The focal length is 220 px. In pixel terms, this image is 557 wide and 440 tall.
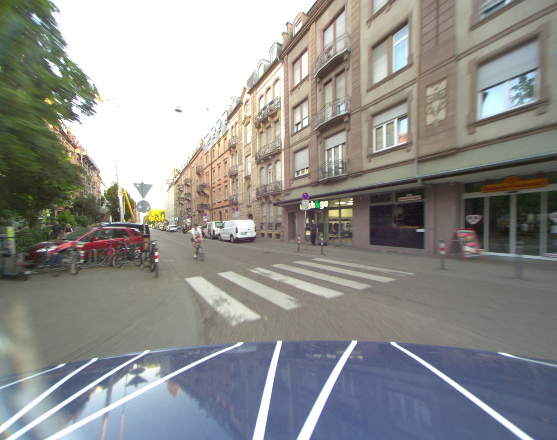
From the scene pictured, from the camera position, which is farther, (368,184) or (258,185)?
(258,185)

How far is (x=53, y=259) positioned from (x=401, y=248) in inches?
515

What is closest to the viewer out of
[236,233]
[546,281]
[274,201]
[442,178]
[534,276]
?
[546,281]

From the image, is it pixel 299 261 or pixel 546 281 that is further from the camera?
pixel 299 261

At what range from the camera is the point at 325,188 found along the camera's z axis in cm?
1471

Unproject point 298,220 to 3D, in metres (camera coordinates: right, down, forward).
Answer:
(1.53, 0.07, 16.98)

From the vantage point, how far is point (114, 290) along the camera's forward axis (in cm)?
575

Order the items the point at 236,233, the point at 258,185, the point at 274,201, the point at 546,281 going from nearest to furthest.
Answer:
the point at 546,281, the point at 236,233, the point at 274,201, the point at 258,185

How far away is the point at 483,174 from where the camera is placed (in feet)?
23.1

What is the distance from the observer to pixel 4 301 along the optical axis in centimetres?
477

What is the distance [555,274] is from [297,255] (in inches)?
333

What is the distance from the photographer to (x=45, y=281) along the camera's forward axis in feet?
21.4

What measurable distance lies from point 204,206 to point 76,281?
35.8 metres

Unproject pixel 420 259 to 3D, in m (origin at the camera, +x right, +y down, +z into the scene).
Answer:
(5.84, 1.61, 8.94)

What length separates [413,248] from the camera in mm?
9754

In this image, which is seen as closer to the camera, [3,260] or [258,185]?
[3,260]

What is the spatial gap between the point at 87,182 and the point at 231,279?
9558 millimetres

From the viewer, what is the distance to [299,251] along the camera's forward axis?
12.6 meters

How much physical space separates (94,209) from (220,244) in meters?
27.2

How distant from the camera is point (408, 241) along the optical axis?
10.00 metres

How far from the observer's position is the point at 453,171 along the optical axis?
8695 mm

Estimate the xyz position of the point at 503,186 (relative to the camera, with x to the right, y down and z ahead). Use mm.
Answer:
(7853, -1147, 7697)

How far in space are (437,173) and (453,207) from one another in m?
1.57
